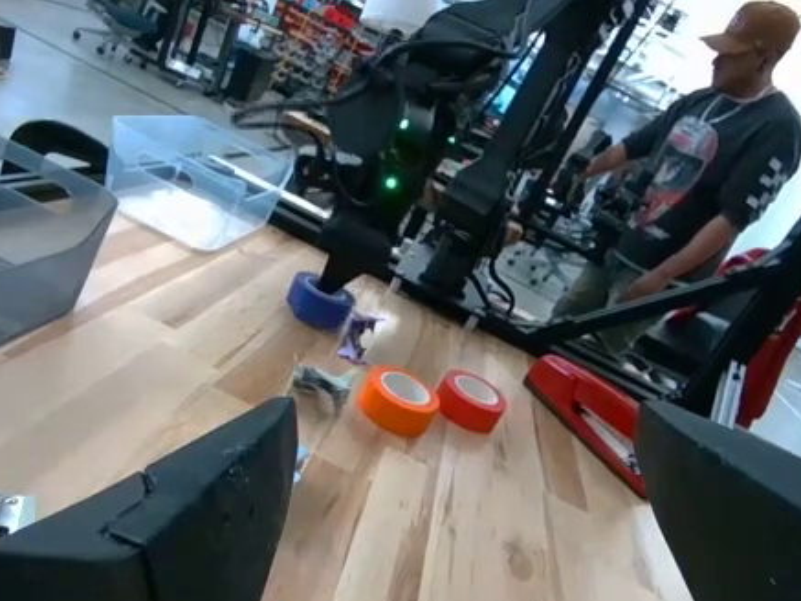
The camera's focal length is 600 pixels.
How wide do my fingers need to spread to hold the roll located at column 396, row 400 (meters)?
approx. 0.059 meters
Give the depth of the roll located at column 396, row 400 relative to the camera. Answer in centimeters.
approx. 45.6 centimeters
